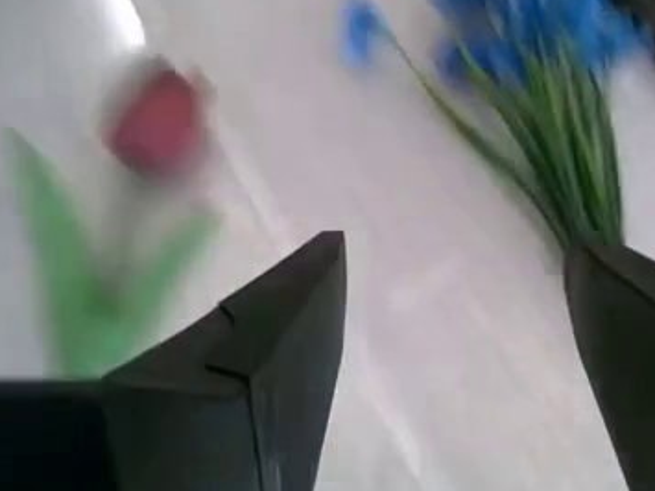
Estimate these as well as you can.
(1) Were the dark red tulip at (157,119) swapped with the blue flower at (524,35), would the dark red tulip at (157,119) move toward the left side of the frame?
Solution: no
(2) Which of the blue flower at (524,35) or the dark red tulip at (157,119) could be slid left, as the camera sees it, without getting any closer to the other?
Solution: the dark red tulip
